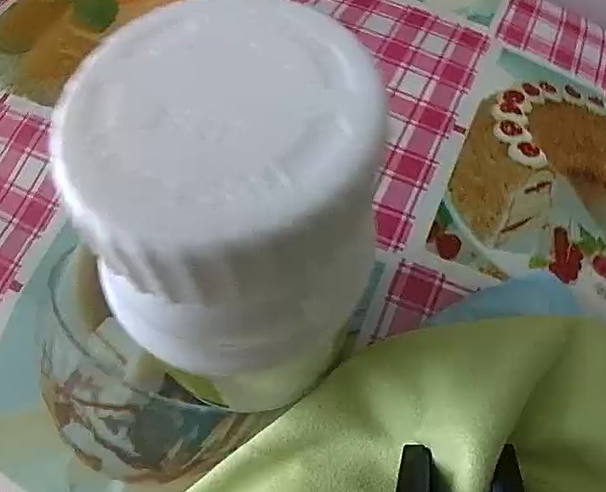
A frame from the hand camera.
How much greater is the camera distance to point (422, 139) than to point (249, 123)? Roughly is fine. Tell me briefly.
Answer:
Roughly 125 mm farther from the camera.
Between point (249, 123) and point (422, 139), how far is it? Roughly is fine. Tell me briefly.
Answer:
Straight line: 137 mm.
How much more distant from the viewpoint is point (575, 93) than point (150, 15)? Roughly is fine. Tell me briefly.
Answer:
Just about 129 mm.
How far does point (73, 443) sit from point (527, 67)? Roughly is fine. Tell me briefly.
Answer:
I'd say 231 mm.
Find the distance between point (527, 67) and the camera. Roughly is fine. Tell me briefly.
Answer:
Somewhere near 213 mm.
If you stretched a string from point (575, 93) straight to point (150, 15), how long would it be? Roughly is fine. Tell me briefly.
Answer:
About 198 mm.
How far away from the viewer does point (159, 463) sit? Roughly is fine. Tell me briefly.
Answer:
142 mm.
